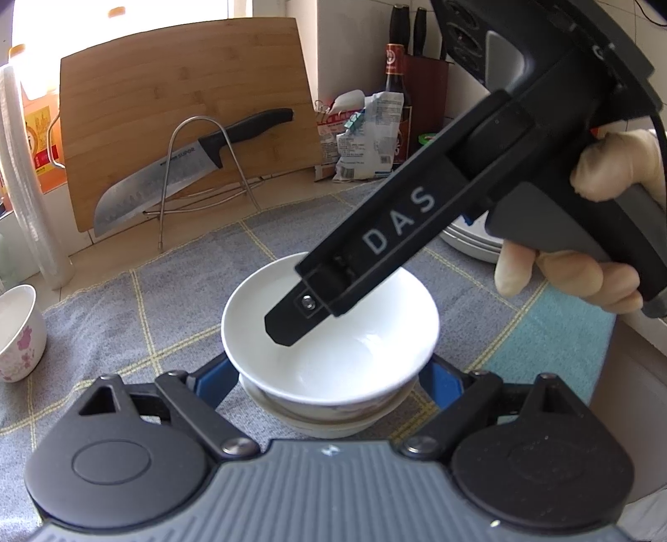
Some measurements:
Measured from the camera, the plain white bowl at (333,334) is 181 millimeters away.
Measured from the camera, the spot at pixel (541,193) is 95 millimeters away.
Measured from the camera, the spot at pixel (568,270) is 108 millimeters away.
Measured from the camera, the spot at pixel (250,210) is 427 millimeters away.
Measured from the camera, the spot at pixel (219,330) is 249 millimeters away.
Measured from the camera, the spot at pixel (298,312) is 115 millimeters away.
